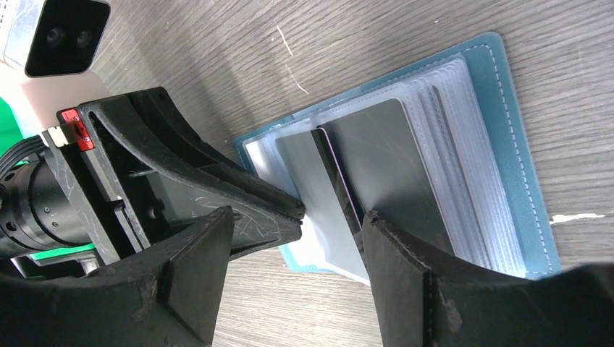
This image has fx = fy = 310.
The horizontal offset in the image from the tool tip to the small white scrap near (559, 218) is 0.107 m to the right.
